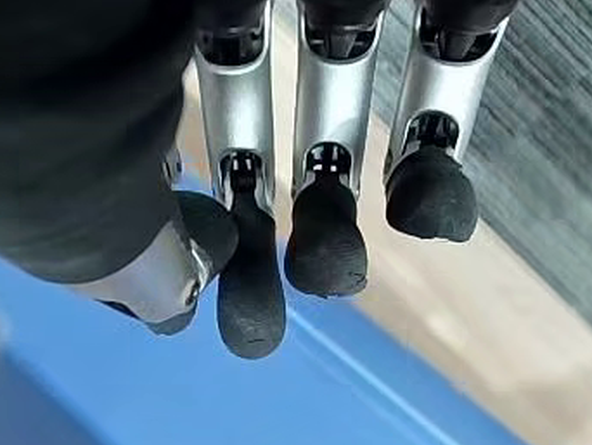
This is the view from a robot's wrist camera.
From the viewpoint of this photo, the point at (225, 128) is 13.9 cm away.
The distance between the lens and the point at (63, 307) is 20.2 cm.
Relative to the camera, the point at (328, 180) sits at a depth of 14.5 cm.
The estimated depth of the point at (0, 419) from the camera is 23.1 cm.
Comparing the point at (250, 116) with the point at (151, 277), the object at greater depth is the point at (250, 116).
